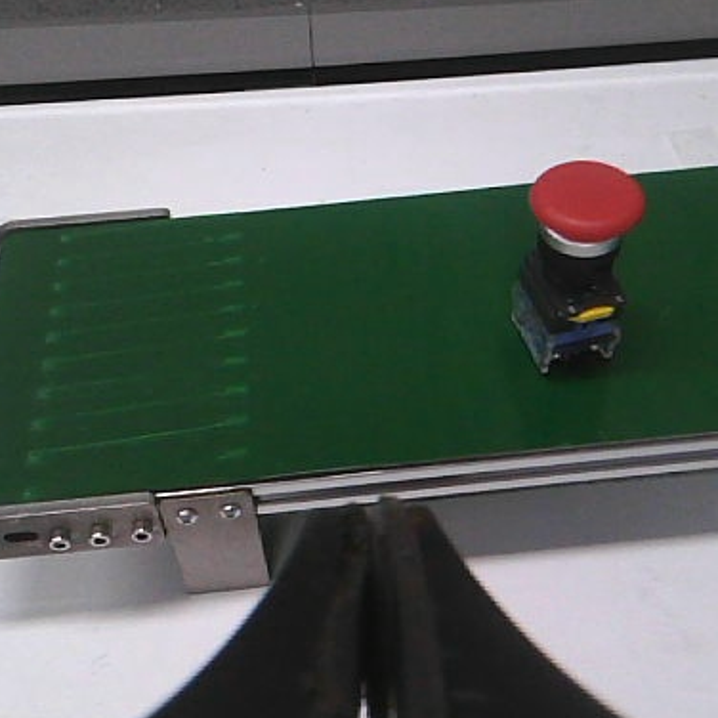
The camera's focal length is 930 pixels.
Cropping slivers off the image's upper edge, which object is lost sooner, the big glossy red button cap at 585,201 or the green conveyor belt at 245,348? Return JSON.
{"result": "the big glossy red button cap"}
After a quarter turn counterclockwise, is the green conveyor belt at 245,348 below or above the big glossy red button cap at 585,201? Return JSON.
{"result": "below"}
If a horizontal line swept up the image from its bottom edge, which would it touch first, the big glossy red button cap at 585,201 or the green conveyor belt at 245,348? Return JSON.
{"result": "the green conveyor belt"}
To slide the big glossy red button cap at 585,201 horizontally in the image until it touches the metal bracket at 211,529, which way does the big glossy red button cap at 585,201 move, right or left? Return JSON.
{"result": "left"}
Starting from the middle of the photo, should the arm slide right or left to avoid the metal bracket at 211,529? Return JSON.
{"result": "right"}
